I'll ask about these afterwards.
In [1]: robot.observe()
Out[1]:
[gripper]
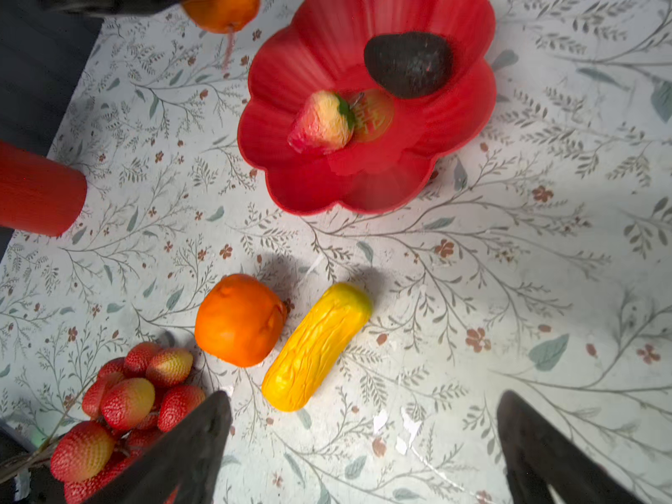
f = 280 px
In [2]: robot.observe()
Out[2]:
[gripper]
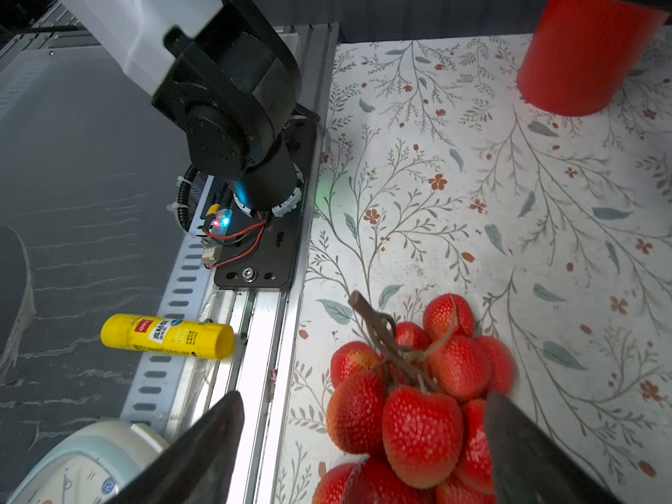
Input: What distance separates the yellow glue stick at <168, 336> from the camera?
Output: 214 mm
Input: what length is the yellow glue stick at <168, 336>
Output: 102 mm
